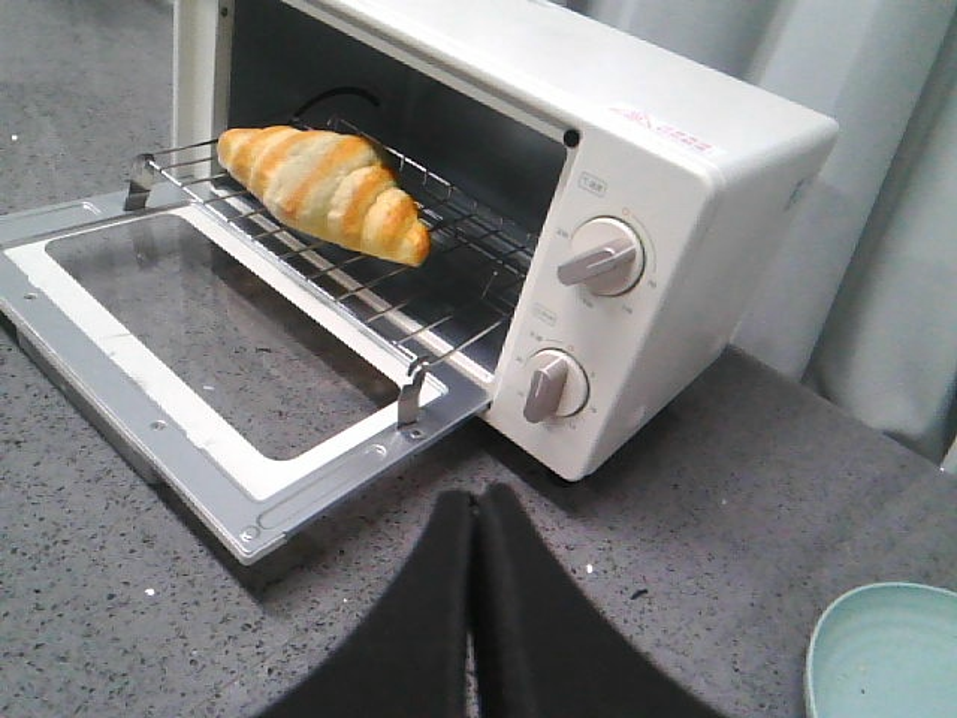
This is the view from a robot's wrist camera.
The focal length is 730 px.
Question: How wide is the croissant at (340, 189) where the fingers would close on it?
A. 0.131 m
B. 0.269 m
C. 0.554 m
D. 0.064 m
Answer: D.

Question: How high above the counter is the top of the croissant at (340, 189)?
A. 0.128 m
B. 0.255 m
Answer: A.

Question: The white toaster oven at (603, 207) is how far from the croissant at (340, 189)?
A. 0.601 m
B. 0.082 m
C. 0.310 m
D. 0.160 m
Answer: D.

